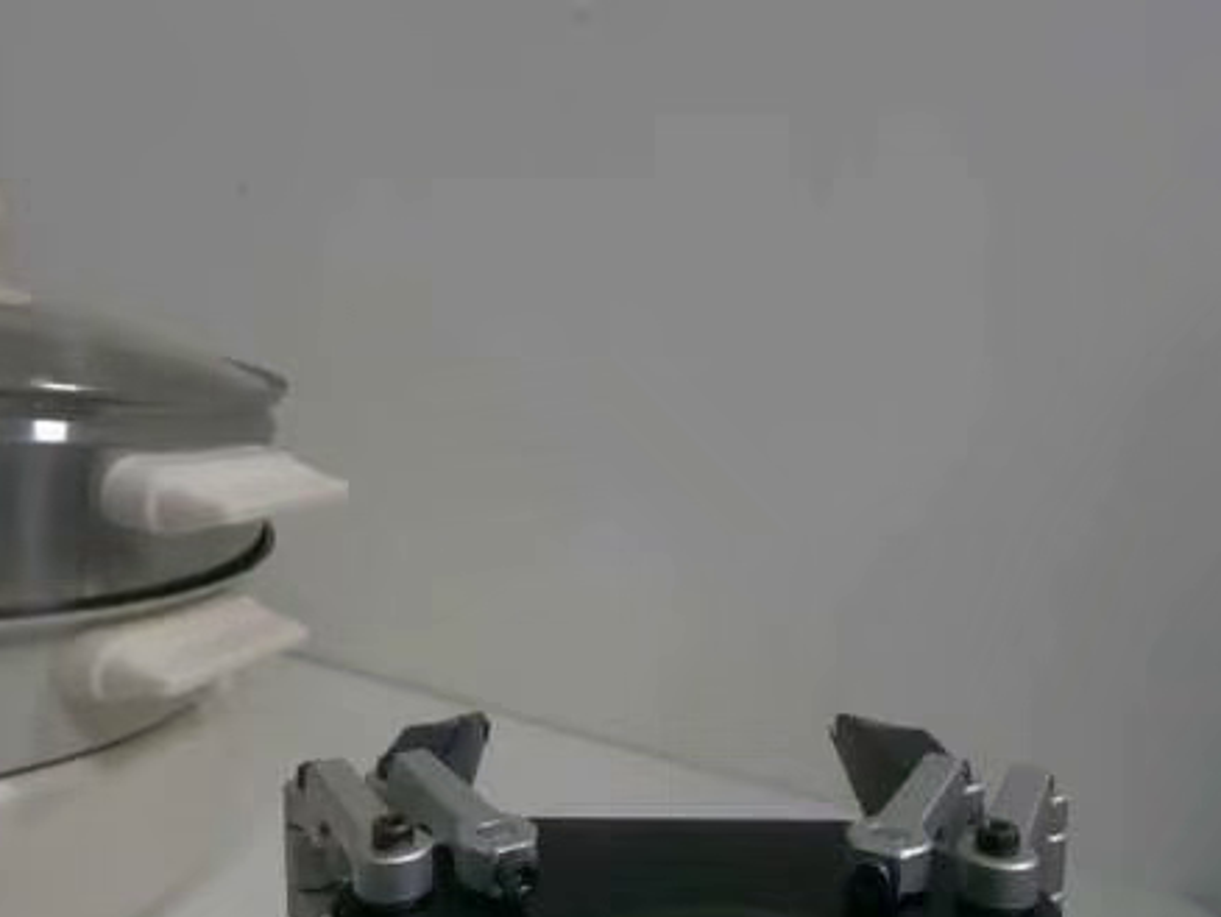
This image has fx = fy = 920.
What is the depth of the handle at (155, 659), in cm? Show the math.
Real size ~ 8.9 cm
Edge pixels: (57, 685), (297, 623)
Apparent size = sqrt((297 - 57)**2 + (685 - 623)**2) = 248 px
Distance = focal length * real size / apparent size = 920 * 8.9 / 248 = 33.0 cm
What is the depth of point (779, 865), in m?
0.156
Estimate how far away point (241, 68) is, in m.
0.632
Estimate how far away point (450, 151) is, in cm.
60.5
